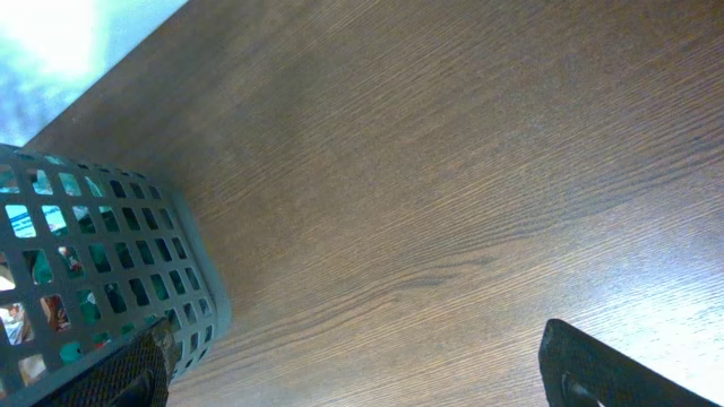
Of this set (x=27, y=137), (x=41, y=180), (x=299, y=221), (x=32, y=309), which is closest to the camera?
(x=32, y=309)

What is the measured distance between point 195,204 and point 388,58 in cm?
28.1

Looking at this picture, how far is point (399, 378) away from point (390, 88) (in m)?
0.290

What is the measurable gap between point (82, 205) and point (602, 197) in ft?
1.458

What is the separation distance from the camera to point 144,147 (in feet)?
1.531

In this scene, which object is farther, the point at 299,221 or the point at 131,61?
the point at 131,61

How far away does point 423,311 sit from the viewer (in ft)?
1.175

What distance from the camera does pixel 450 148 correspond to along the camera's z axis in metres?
0.347

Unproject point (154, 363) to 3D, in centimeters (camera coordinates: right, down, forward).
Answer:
(-4.8, 3.8, 8.5)

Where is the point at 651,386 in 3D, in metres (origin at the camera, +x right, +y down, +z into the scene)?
(0.050, 0.031, 0.062)

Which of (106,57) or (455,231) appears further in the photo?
(106,57)

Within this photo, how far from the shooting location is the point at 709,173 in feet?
0.937

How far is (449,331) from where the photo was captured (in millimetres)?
351

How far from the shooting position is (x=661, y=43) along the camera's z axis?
29.4cm

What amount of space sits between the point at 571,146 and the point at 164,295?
1.298 feet

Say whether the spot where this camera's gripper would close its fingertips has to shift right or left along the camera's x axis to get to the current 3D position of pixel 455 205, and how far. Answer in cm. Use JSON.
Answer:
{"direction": "right", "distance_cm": 9.1}

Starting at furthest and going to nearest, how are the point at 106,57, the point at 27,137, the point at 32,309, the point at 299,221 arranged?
the point at 27,137
the point at 106,57
the point at 299,221
the point at 32,309

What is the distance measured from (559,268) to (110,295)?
1.243 ft

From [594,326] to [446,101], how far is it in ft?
0.780

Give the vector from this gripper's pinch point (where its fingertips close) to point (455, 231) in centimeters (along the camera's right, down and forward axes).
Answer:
(9.2, -0.8, 25.3)

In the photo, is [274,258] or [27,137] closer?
[274,258]

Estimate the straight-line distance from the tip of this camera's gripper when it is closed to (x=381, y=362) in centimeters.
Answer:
30.7

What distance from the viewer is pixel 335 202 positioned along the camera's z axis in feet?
1.264

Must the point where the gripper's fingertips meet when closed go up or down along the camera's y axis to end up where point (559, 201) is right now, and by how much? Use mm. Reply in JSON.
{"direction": "up", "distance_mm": 35}

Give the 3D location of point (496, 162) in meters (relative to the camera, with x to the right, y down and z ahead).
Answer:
(0.125, -0.037, 0.335)

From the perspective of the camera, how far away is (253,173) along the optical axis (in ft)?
1.364

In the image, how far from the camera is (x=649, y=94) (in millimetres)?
296
